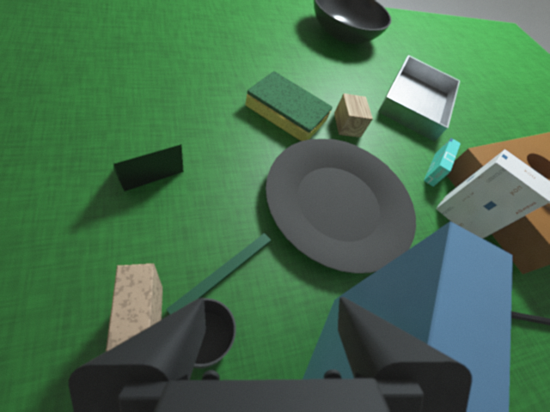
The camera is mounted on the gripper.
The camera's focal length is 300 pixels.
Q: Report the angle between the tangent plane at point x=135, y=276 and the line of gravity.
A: 90 degrees
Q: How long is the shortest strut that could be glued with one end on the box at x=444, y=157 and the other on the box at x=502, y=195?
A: 20 millimeters
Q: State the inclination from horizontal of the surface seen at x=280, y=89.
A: 0 degrees
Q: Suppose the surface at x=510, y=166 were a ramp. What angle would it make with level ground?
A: 0 degrees
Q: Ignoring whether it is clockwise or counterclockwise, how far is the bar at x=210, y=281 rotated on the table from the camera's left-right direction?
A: 44 degrees
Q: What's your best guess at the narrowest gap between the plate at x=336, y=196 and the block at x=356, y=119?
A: 28 millimeters
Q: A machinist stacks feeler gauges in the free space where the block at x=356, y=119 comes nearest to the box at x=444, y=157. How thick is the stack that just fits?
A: 103 millimeters
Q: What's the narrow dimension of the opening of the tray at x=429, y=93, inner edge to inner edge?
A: 96 millimeters
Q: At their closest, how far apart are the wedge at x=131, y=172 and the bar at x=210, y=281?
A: 114 millimeters
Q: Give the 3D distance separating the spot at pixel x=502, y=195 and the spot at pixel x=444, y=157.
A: 90 millimeters
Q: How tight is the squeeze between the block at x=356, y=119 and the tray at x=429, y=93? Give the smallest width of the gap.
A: 45 millimeters
